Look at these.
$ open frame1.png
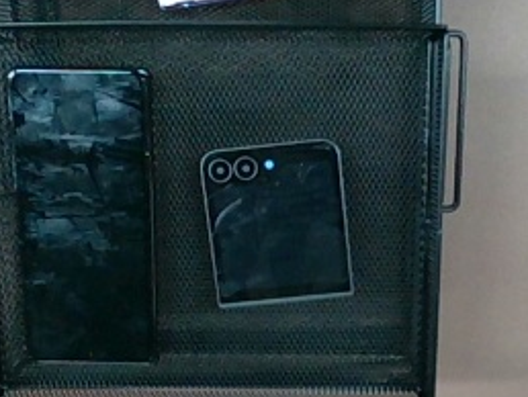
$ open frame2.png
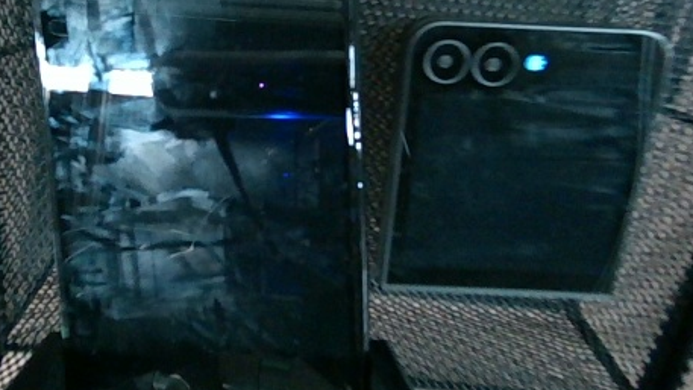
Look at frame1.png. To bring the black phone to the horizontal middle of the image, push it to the right.
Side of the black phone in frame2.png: right.
